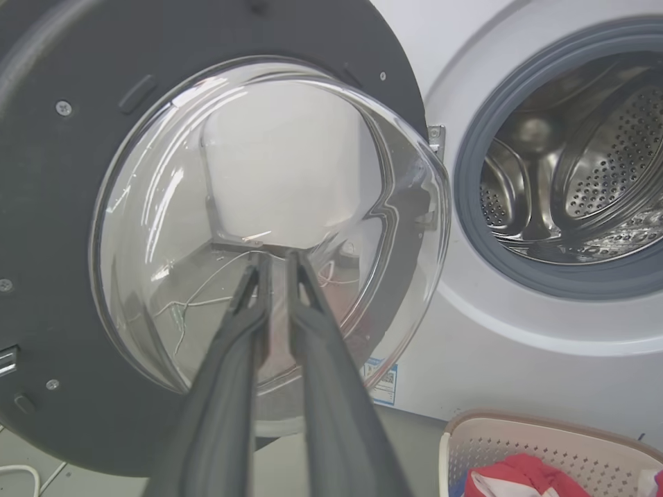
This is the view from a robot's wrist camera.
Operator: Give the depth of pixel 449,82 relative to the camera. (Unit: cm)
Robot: 43.2 centimetres
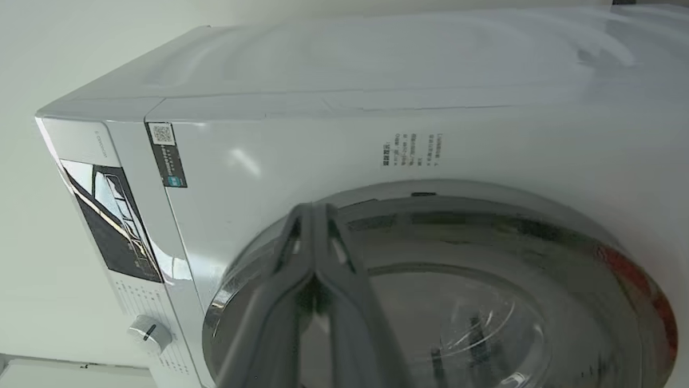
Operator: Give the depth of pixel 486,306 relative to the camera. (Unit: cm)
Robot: 47.2 centimetres
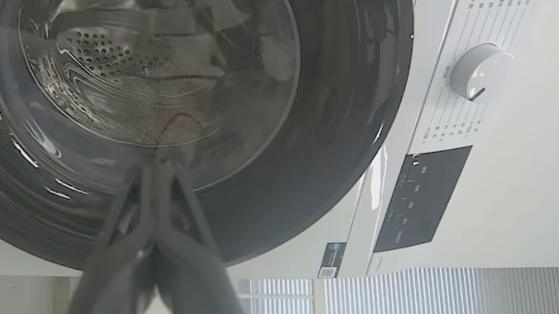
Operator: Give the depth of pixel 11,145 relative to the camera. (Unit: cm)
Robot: 42.6 centimetres
